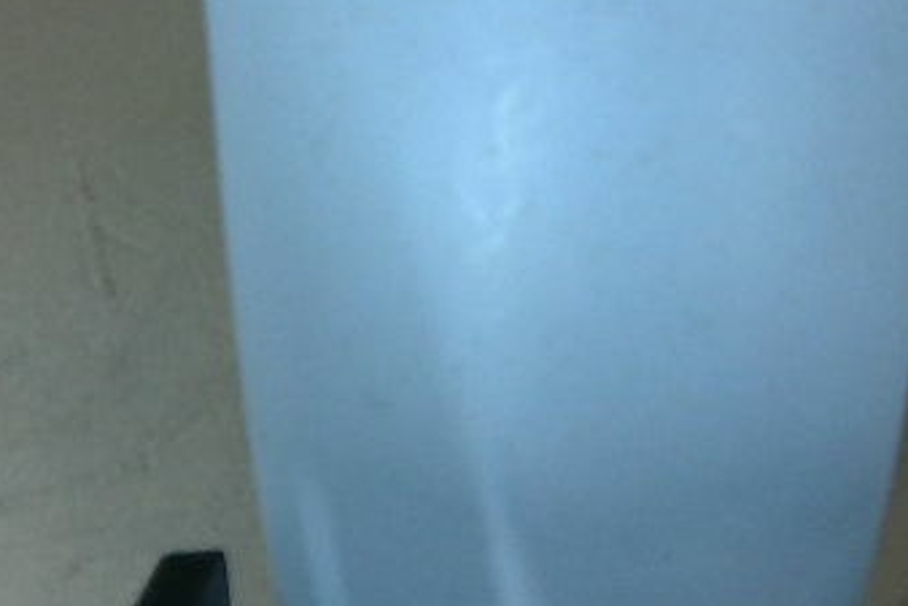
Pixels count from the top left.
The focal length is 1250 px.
### State the up/down offset of the cup @ (x=586, y=171) from the gripper's pointing line in the gripper's own frame. I need it in millimetres.
60 mm up

### If I wanted my jaws lined up with the cup @ (x=586, y=171), how far would I slide sideways? I need it in millimetres.
5 mm to the left

